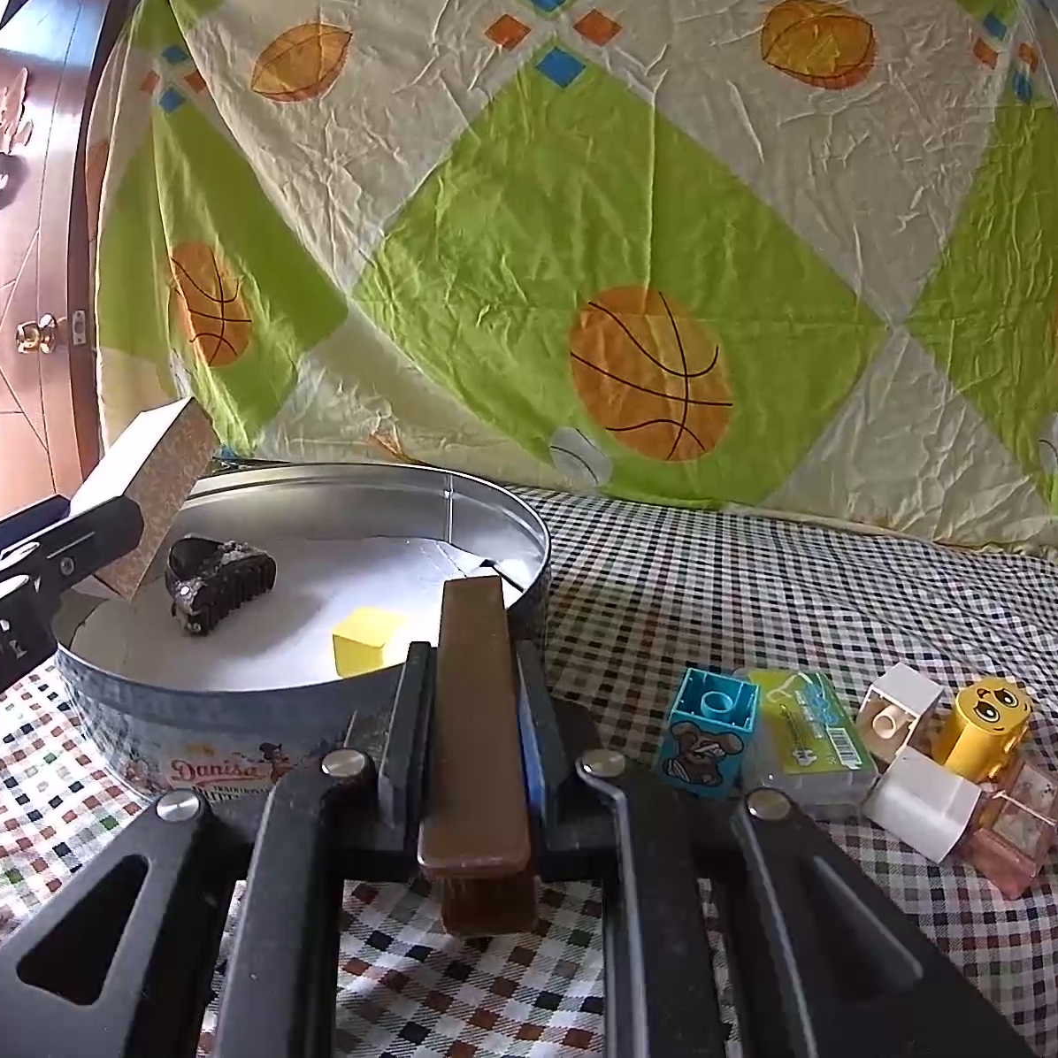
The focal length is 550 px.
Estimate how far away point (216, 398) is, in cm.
61.4
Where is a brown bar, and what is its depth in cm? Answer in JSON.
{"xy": [471, 848], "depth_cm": 7.0}
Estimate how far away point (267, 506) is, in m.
0.383
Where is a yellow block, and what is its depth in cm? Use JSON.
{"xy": [369, 640], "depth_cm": 23.5}
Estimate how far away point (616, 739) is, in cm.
21.8
